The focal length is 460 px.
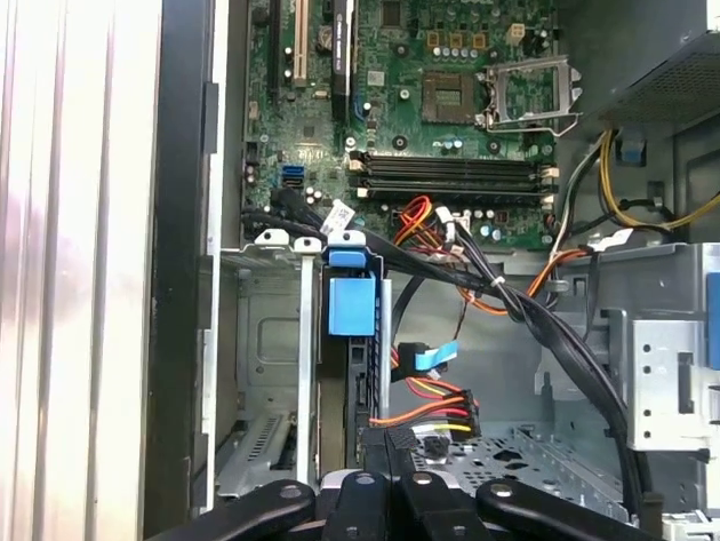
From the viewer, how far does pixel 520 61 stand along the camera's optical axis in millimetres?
365

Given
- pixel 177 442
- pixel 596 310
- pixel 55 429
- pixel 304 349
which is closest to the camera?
pixel 177 442

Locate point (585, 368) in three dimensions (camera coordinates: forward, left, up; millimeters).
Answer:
(246, -123, -54)

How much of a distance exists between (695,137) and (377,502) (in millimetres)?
400

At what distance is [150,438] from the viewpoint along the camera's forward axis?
184 millimetres

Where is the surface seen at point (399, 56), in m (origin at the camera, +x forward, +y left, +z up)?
(0.360, -0.031, 0.169)

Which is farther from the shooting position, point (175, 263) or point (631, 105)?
point (631, 105)

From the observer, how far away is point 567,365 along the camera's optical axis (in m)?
0.249

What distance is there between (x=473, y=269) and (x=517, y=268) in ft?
0.218

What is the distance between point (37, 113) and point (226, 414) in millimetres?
286

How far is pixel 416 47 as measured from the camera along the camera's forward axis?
361 mm

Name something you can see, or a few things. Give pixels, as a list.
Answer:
- blue-tipped cable (429, 358)

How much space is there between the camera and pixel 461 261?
30.5 centimetres

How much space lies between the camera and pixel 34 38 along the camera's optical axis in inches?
14.26

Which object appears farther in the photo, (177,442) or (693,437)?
(693,437)

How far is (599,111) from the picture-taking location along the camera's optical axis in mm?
320

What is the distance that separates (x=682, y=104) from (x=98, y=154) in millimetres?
434

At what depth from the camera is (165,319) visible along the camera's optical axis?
0.187m
